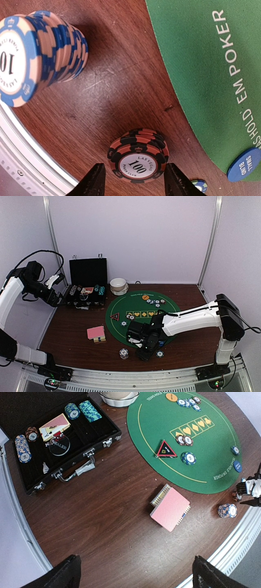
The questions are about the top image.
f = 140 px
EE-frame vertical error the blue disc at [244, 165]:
21 millimeters down
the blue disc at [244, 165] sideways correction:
119 millimeters right
